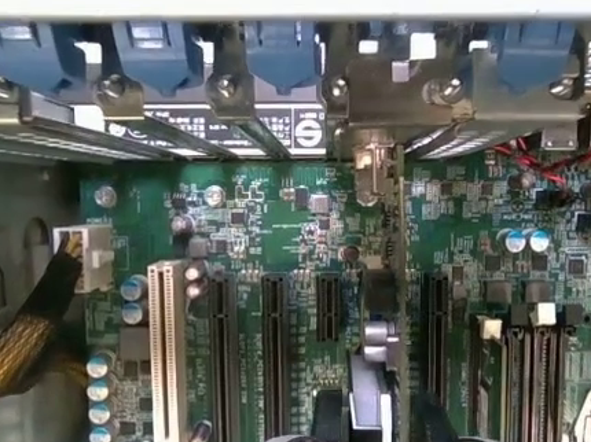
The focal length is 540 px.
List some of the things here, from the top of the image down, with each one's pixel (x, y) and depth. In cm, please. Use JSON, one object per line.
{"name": "blue plastic clip", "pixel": [393, 39], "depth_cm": 9.5}
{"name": "blue plastic clip", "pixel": [286, 55], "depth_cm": 8.5}
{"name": "blue plastic clip", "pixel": [529, 55], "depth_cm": 8.5}
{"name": "blue plastic clip", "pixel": [164, 56], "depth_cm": 8.4}

